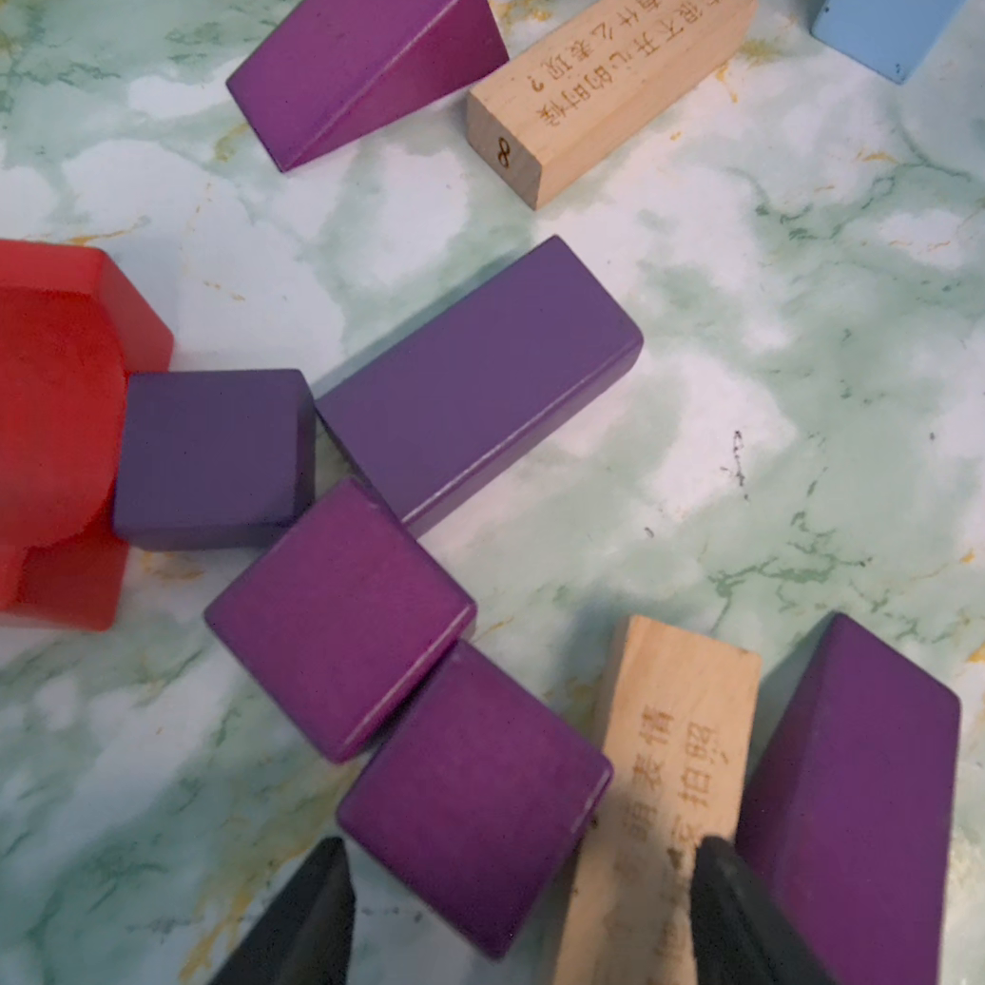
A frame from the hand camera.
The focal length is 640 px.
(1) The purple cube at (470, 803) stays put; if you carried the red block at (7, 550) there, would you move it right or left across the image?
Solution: right
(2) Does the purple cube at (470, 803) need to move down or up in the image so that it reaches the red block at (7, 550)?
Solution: up
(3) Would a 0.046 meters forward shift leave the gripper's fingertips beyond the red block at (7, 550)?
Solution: yes
